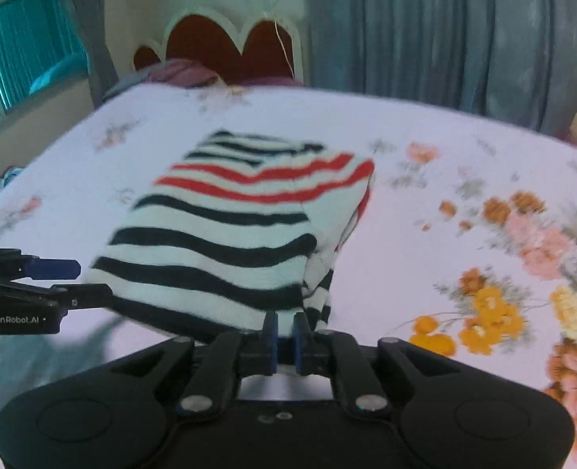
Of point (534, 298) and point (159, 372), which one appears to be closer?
point (159, 372)

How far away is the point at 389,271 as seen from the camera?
23.8cm

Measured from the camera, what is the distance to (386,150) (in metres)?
0.385

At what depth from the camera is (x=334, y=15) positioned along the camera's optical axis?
1.189 meters

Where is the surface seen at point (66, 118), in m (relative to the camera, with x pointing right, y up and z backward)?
(-1.530, 0.826, -1.506)

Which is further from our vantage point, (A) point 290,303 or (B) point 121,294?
(B) point 121,294

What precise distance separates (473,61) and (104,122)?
4.899ft

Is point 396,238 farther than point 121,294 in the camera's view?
Yes

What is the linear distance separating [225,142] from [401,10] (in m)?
1.313

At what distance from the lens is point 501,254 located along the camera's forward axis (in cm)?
23.3

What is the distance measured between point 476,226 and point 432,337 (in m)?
0.146

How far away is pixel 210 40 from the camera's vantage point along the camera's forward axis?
1523mm

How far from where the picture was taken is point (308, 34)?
1.336 meters

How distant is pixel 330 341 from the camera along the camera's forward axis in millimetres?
92

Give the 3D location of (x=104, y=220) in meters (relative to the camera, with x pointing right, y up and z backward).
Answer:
(-0.239, 0.020, -0.333)

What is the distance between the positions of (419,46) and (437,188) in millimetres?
1262

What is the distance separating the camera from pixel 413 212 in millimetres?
289
